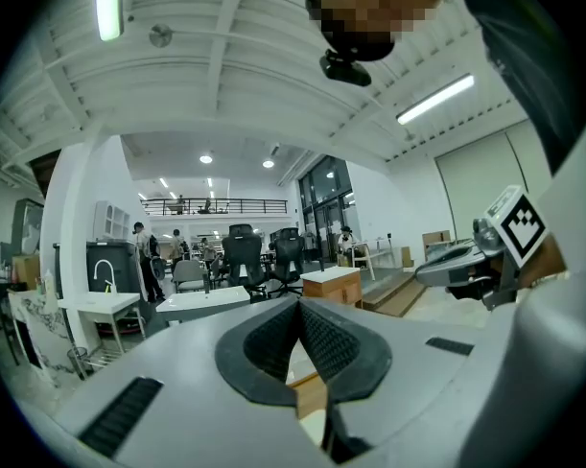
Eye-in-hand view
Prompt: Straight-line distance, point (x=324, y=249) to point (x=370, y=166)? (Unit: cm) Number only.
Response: 364

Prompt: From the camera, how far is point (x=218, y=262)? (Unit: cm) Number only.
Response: 244

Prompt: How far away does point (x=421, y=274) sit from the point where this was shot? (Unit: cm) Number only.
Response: 16

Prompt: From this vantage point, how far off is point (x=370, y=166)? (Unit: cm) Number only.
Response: 276

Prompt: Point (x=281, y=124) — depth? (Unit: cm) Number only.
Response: 165

